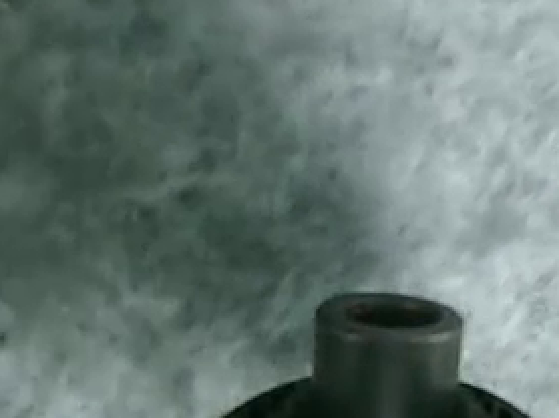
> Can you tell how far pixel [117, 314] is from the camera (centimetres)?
Its depth is about 14.5 centimetres.
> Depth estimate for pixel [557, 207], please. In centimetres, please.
Around 14.6 centimetres.
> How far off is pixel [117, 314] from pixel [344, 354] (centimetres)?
The distance is about 5.3 centimetres.
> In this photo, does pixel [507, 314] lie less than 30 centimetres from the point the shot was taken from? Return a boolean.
True
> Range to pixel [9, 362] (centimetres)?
Roughly 14.5 centimetres.
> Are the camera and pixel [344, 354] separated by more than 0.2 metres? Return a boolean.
False
